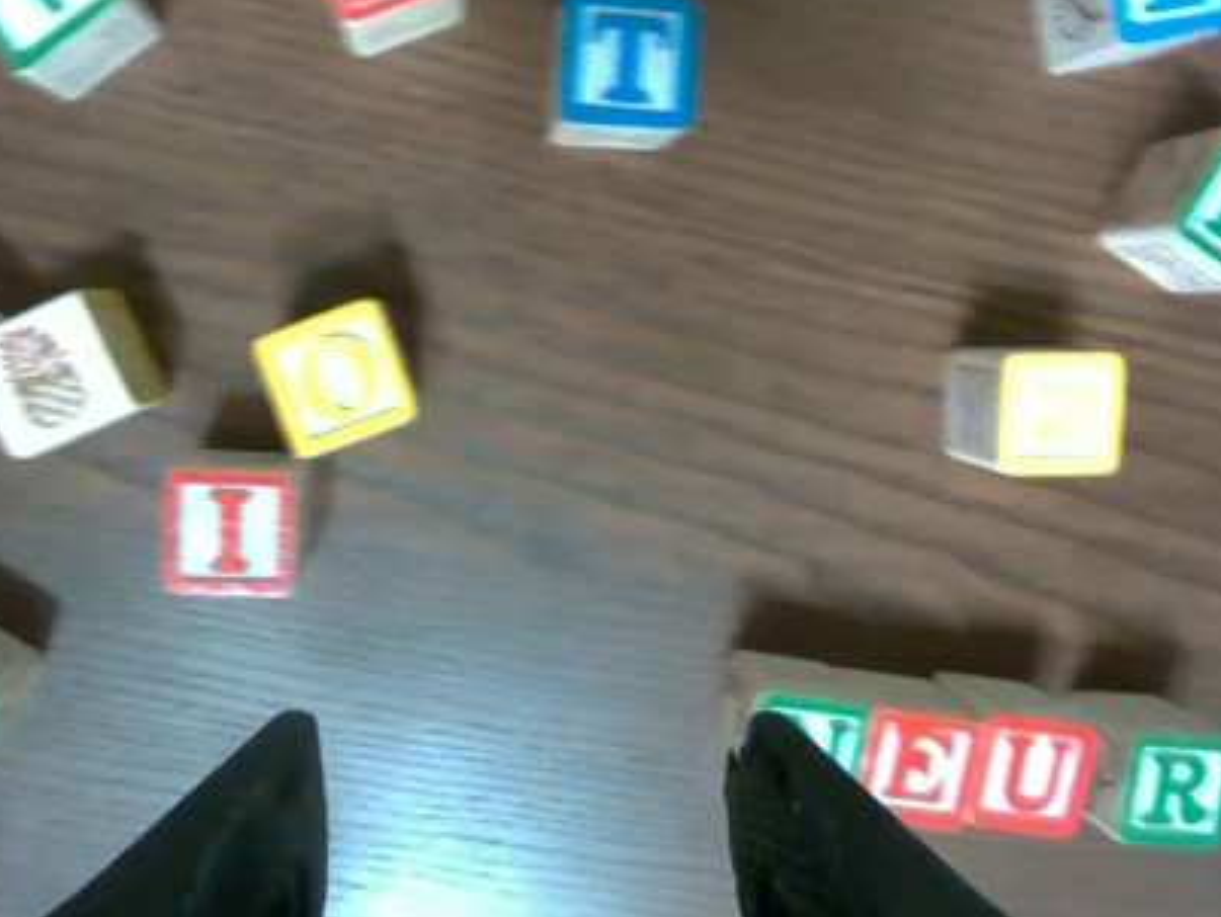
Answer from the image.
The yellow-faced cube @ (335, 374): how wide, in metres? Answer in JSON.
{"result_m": 0.031}
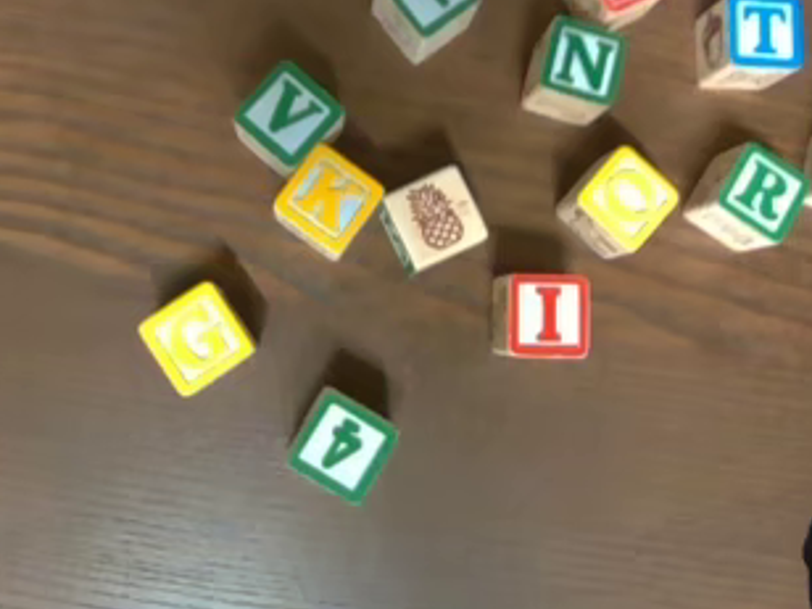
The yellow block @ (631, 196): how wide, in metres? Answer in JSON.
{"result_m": 0.029}
